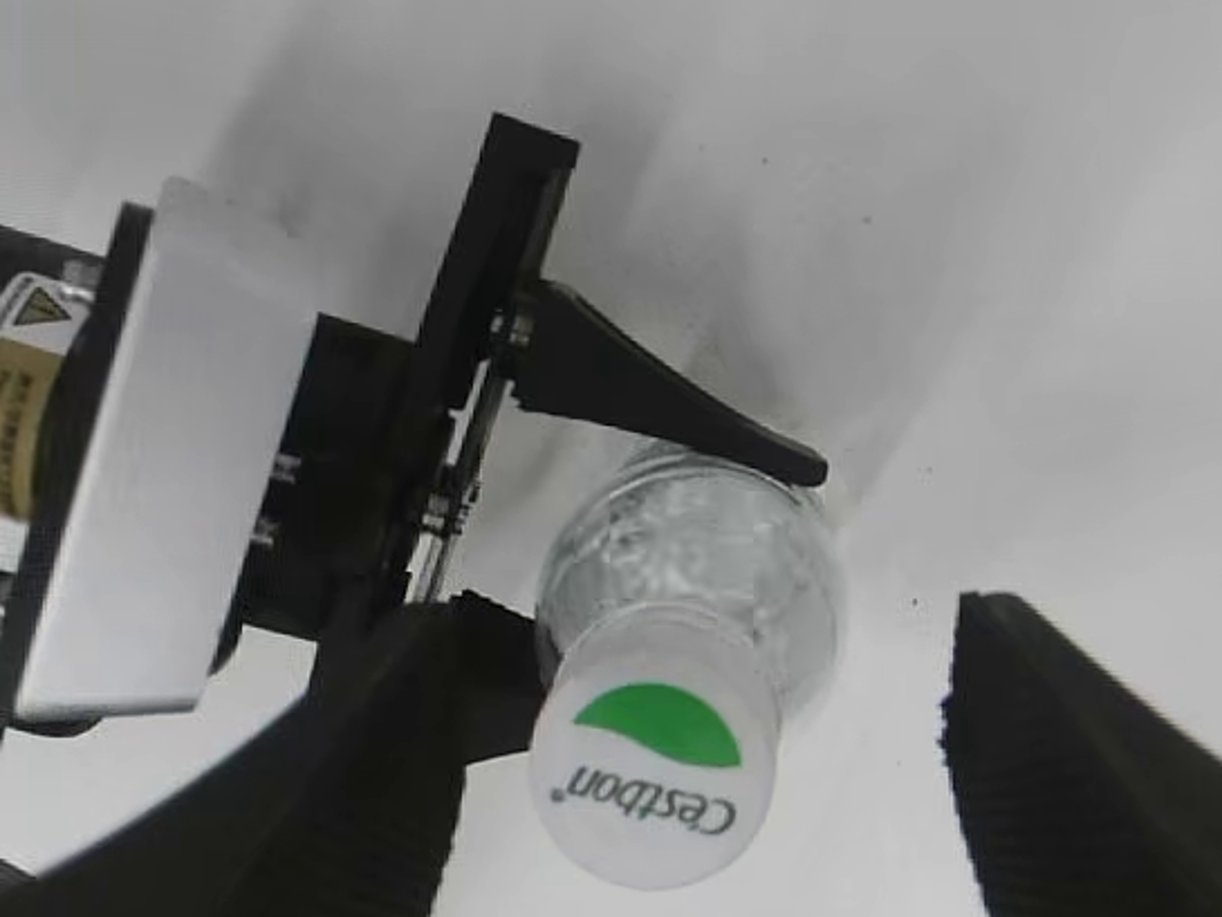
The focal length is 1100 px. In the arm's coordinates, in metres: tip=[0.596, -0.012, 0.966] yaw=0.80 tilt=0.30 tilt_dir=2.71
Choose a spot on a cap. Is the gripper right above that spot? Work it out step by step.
Cap: pixel (655, 752)
Where the gripper would land: (725, 625)
Offset right in the image ≈ -0.008 m
Offset up in the image ≈ -0.013 m
Image right, in the arm's axes = (cos(yaw), sin(yaw)) = (cos(0.80), sin(0.80)) = (0.697, 0.717)
Image up, in the arm's axes = (-sin(yaw), cos(yaw)) = (-0.717, 0.697)
Move = offset right * image right + offset up * image up = -0.008 * (0.697, 0.717) + (-0.013) * (-0.717, 0.697) = (0.004, -0.015) m
Target = tip + move = (0.596, -0.012) + (0.004, -0.015) = (0.600, -0.027) m
Distance to move = sqrt(0.004^2 + (-0.015)^2) = 0.016 m
Lined up (within 0.02 m)? 0.016 < 0.02, so yes
